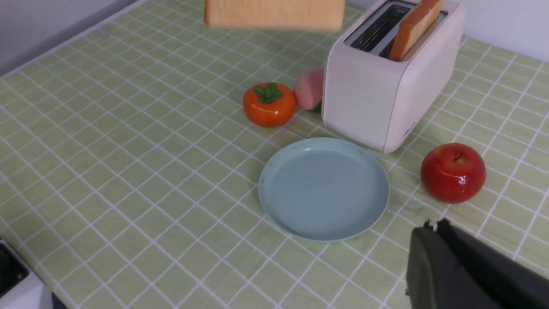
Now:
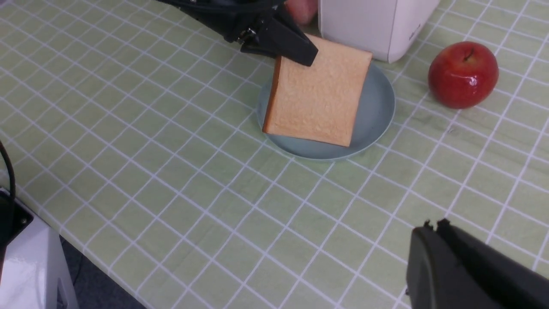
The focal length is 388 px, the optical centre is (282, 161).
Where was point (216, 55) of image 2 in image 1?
[225, 129]
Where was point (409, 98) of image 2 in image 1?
[402, 188]
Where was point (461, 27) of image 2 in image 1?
[452, 126]
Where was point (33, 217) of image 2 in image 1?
[29, 272]
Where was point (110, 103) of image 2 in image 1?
[119, 165]
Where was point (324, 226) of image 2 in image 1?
[315, 307]
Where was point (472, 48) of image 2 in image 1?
[461, 151]
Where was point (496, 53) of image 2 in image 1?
[485, 153]
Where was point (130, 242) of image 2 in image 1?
[123, 306]
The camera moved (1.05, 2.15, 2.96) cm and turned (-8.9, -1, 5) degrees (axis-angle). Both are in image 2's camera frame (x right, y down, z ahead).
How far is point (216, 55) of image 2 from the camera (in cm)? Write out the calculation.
In image 1: (225, 129)
Lens distortion: small
Corrected for the turn = (225, 129) rotated by (8.9, 1, -5) degrees = (225, 72)
Disparity in y = 72 - 55 = 17 px
Pixels from centre = 72 - 161 = -89 px
Depth = (focal length * move down - pixels from centre * move ahead) / disparity = (388 * 2.15 - (-89) * 2.96) / 17 = (834.2 - (-263.44)) / 17 = 1097.64 / 17 = 64.6 cm
